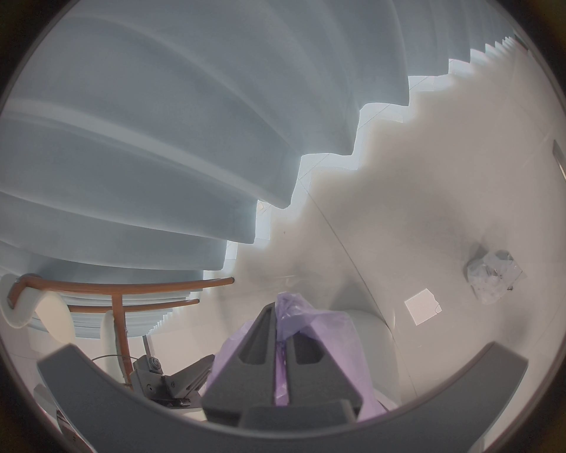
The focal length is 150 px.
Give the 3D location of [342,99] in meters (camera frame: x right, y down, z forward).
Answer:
(0.110, -0.232, 0.216)

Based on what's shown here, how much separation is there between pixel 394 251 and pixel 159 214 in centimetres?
48.1

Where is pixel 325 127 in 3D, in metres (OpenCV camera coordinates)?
(0.083, -0.194, 0.259)

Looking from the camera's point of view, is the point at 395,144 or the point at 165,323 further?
the point at 165,323

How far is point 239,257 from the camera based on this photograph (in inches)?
21.15

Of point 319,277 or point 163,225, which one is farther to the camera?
point 319,277

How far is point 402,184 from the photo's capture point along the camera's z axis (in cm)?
27.5

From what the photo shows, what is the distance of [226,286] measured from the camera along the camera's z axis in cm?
55.8

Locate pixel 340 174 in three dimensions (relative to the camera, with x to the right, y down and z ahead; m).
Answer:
(0.149, -0.136, 0.368)

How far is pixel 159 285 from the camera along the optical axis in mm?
336

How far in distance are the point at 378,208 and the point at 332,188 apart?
4.91 inches

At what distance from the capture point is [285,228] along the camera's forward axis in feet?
1.446

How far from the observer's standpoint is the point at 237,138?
0.235m

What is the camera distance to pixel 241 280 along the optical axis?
1.682 ft

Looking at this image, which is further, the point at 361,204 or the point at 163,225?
the point at 361,204

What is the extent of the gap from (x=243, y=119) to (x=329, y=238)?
12.31 inches

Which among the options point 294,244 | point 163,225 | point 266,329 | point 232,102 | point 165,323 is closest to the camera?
point 266,329

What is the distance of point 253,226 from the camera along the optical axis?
0.457 metres

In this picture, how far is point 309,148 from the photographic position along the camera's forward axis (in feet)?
1.153

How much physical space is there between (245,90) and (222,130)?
80 mm

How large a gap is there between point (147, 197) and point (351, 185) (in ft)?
1.456

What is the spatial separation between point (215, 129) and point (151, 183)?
16.3 cm

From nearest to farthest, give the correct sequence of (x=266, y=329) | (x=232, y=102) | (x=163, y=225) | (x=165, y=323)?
(x=266, y=329)
(x=232, y=102)
(x=163, y=225)
(x=165, y=323)
